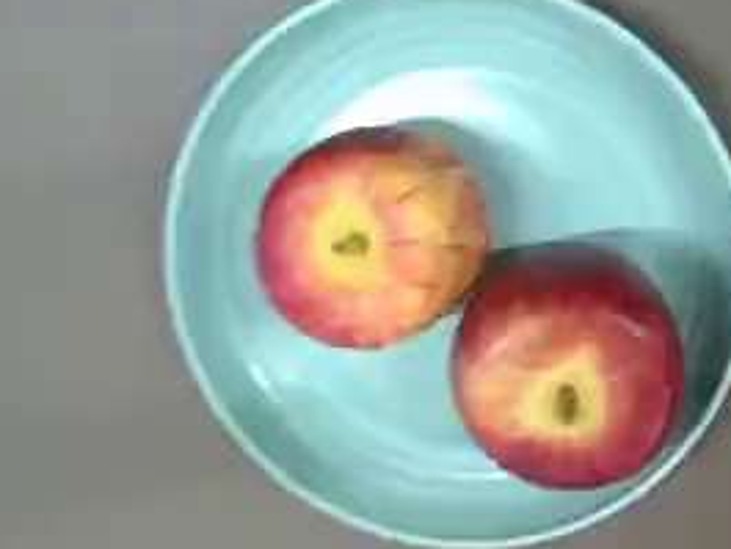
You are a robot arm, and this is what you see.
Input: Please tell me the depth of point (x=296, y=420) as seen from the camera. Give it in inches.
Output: 15.8 in
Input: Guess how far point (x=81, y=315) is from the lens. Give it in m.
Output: 0.428 m
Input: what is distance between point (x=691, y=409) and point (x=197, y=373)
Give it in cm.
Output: 17.3 cm
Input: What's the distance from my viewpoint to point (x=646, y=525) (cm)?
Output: 38.8 cm
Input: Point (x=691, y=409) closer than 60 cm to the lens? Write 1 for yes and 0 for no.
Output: 1
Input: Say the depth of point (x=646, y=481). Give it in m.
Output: 0.361 m
